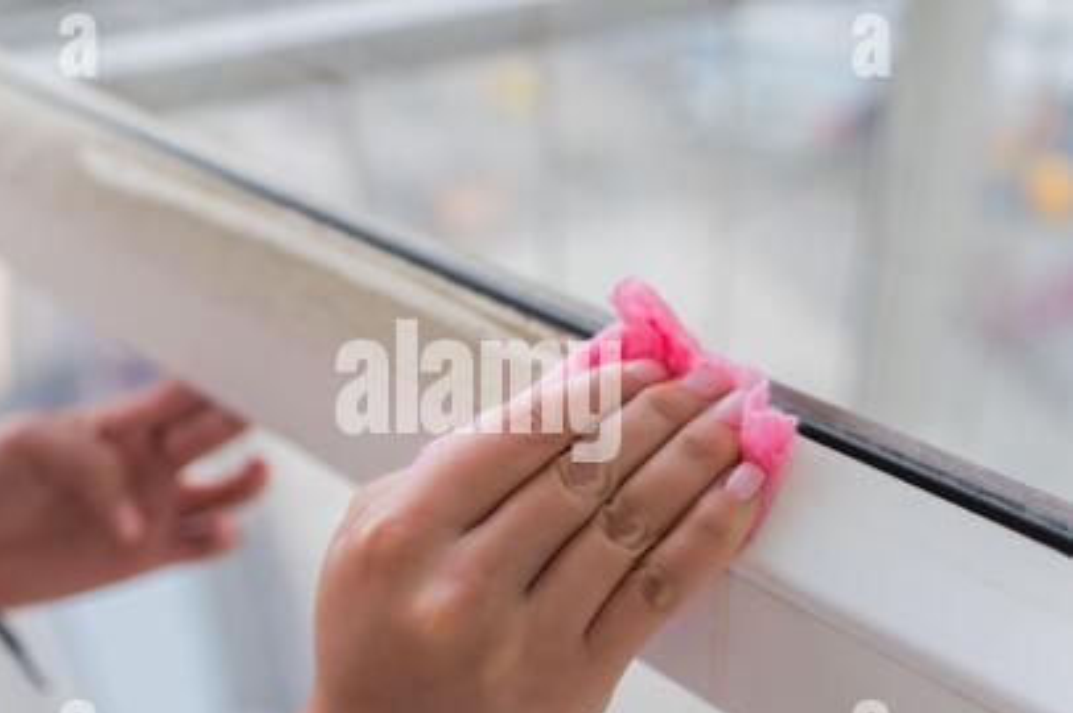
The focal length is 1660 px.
Q: Give the depth of the pink cleaning sponge relative to the camera.
A: About 0.460 meters.
